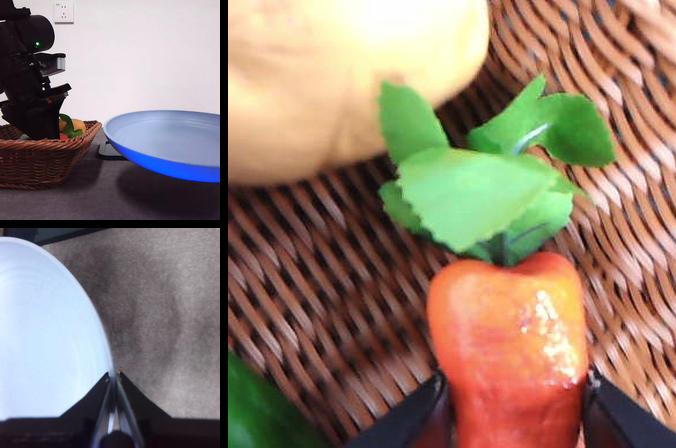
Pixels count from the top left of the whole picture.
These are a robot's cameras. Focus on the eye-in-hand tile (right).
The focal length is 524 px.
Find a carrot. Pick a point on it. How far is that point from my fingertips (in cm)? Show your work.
Where the fingertips would meet: pixel (516, 384), depth ≈ 13.3 cm
Carrot: pixel (509, 381), depth ≈ 11.0 cm
Forward = object depth − fingertip depth = 11.0 − 13.3 = -2.3 cm
Right of the fingertips ≈ -0.1 cm
Down from the fingertips ≈ -0.5 cm
Distance = √(forward² + right² + down²) = √((-2.3)² + (-0.1)² + (-0.5)²) = 2.4 cm
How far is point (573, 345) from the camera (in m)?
0.114
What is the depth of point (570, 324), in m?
0.113
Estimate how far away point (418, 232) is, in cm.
11.4
